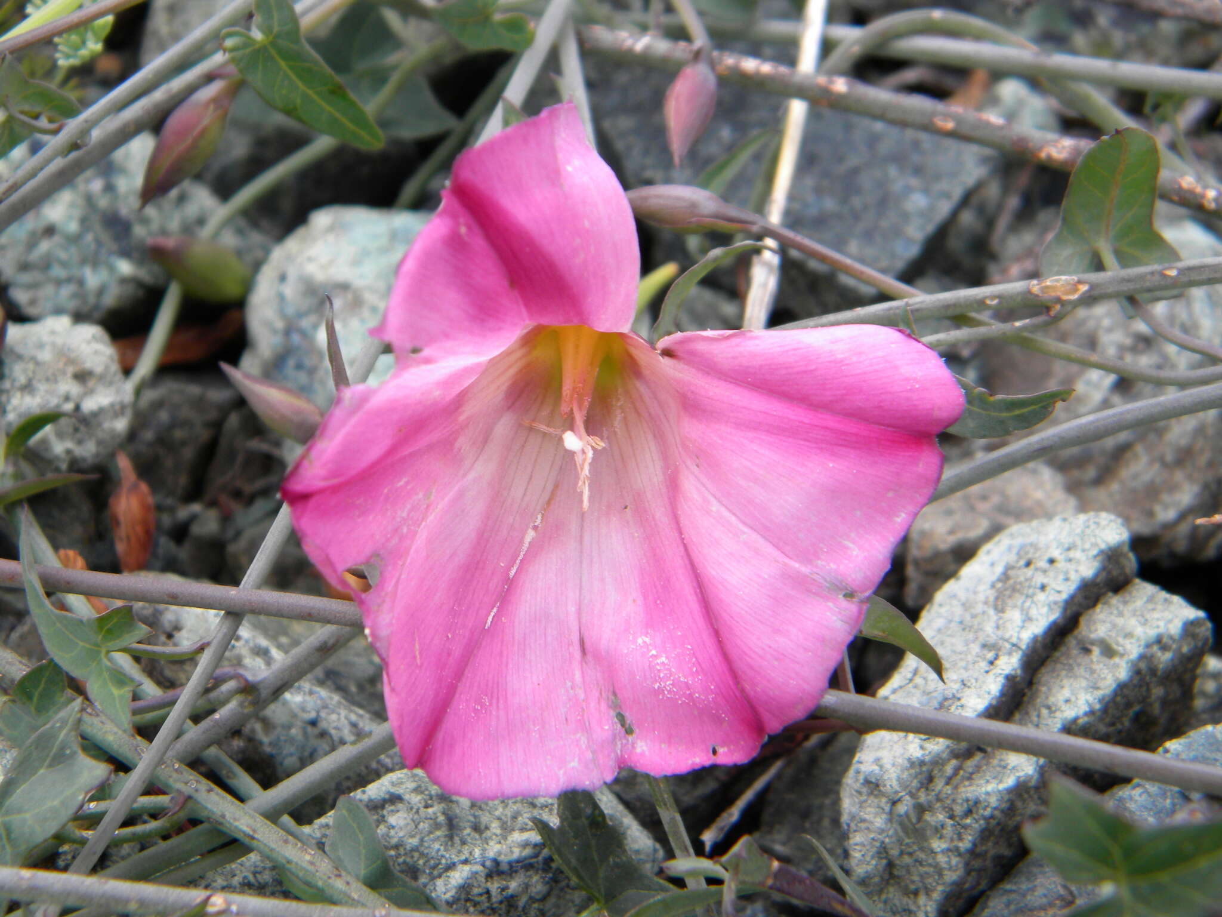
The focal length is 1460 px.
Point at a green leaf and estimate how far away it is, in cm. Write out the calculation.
Pixel: (85, 642)
Opposite edges: (21, 527), (131, 720)
Apparent size = sqrt((131 - 21)^2 + (720 - 527)^2) = 222 px
Physical size ≈ 1.7 cm
Distance = focal length * physical size / apparent size = 1460 * 1.7 / 222 = 11.2 cm
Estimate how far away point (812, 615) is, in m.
0.111
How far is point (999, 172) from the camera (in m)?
0.189
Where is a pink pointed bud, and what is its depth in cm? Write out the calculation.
Pixel: (188, 137)
Opposite edges: (141, 206), (230, 80)
Apparent size = sqrt((230 - 141)^2 + (206 - 80)^2) = 154 px
Physical size ≈ 1.5 cm
Distance = focal length * physical size / apparent size = 1460 * 1.5 / 154 = 14.2 cm
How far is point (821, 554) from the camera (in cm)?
11.2
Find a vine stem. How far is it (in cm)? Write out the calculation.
Pixel: (200, 670)
Opposite edges: (83, 872), (380, 344)
Apparent size = sqrt((380 - 83)^2 + (872 - 344)^2) = 606 px
Physical size ≈ 4.7 cm
Distance = focal length * physical size / apparent size = 1460 * 4.7 / 606 = 11.3 cm
